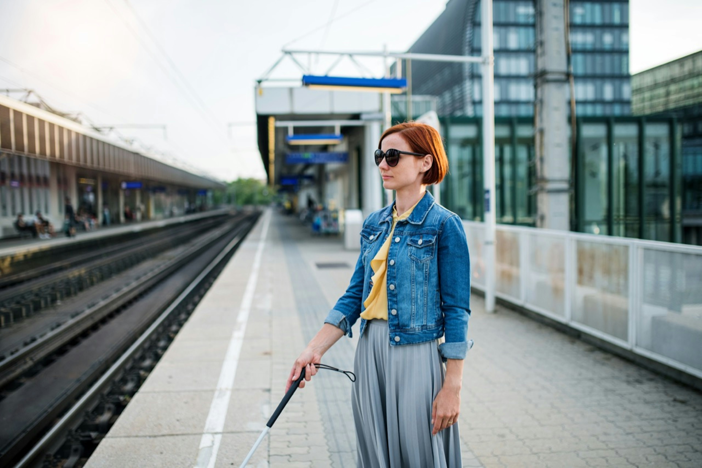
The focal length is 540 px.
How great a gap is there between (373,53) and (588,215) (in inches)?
533

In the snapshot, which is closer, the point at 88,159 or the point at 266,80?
the point at 266,80

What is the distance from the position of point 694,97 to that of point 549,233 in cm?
2554

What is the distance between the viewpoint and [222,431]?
155 inches

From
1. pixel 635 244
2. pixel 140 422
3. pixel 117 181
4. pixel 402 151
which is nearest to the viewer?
pixel 402 151

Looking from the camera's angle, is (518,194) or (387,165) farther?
(518,194)

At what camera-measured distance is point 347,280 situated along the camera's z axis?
11.8 m

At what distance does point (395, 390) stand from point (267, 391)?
2958 millimetres

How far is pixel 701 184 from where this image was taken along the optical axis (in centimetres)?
3647

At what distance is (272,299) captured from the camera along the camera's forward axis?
31.3 ft

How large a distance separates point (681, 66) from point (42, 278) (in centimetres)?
2442

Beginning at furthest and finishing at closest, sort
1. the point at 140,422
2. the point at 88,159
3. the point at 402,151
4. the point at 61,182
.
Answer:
the point at 61,182 → the point at 88,159 → the point at 140,422 → the point at 402,151

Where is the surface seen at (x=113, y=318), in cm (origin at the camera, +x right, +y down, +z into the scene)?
(-435, 154, 994)

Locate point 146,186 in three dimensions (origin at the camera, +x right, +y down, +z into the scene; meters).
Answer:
(-20.30, -4.75, 53.94)

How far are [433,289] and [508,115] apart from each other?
3776 cm

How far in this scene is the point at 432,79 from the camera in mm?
20625

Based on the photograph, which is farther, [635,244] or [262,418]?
[635,244]

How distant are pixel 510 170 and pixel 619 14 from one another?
30.0 metres

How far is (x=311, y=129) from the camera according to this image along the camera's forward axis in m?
29.3

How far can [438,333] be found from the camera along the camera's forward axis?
2102mm

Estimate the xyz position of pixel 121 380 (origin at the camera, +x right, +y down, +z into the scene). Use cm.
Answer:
(-266, 169, 627)

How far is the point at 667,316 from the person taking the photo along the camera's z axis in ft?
15.9

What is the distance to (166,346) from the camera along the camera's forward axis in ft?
25.7
